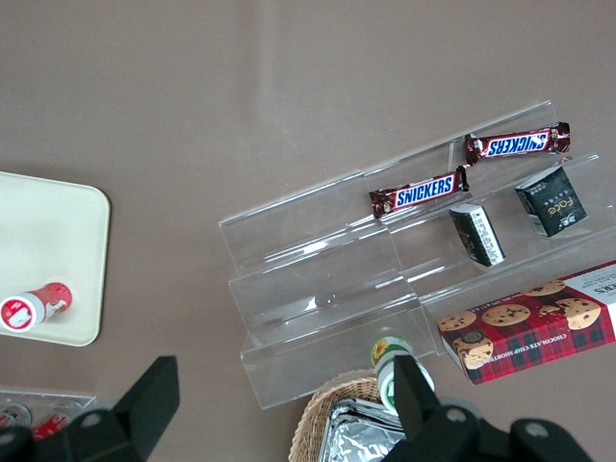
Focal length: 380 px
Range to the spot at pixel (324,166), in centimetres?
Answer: 57.3 cm
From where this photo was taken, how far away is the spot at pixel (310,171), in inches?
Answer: 22.6 in
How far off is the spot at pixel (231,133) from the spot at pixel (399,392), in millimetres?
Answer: 507 mm
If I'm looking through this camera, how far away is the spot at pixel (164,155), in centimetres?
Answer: 57.4 cm
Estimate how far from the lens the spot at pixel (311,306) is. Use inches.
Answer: 23.2 in
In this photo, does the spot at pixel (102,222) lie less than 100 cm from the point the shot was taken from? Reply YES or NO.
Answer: YES
